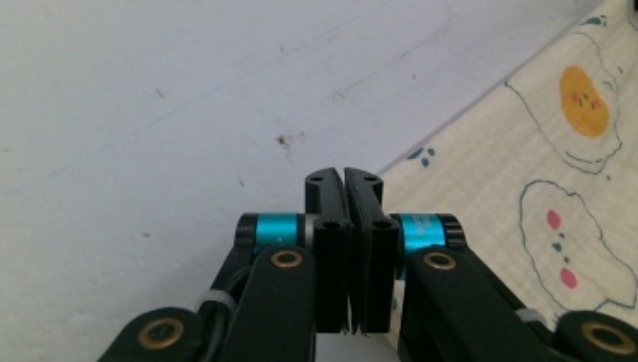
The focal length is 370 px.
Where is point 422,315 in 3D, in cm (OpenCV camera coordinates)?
(1.9, 2.5, 6.8)

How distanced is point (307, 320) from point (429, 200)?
0.110m

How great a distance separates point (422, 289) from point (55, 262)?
114 mm

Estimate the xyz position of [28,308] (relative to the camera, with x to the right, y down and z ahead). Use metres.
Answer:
(-0.087, 0.038, 0.107)

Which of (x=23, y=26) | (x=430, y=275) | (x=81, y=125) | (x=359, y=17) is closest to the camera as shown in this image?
(x=430, y=275)

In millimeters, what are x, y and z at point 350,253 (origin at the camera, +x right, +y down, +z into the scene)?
(7, 17, 85)

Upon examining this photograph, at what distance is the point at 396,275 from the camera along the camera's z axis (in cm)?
8.3

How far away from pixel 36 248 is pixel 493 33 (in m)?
0.264

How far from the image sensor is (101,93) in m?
0.153

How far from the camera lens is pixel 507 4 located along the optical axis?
0.865 feet

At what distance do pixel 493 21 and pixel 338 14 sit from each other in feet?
0.356

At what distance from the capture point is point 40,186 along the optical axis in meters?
0.126

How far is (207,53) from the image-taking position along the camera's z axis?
178mm

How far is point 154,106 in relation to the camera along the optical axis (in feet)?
0.508

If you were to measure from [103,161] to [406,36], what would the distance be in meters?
0.174

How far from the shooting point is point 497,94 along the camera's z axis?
19.7 cm

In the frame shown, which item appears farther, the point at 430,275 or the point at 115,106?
the point at 115,106

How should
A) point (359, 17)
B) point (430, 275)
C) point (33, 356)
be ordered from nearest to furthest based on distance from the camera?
point (430, 275) < point (33, 356) < point (359, 17)

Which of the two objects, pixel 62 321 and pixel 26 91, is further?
pixel 26 91

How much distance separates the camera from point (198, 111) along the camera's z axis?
158mm

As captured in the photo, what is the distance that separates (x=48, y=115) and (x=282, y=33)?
11.6cm

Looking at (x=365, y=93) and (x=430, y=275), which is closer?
(x=430, y=275)

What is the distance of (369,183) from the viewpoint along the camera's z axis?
9.9cm
